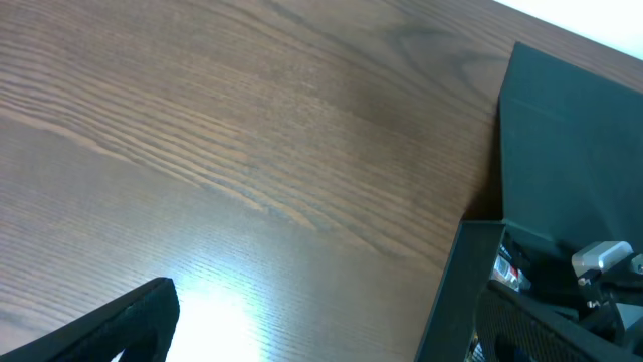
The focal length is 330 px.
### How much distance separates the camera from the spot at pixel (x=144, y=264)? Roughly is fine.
About 35cm.

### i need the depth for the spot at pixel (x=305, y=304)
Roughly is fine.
The camera is 36cm from the spot at pixel (x=305, y=304).

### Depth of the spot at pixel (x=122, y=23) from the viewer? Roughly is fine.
Estimated at 38cm.

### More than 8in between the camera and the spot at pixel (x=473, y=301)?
Yes

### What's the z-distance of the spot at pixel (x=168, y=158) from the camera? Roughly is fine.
Maybe 36cm.

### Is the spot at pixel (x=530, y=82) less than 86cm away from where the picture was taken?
Yes

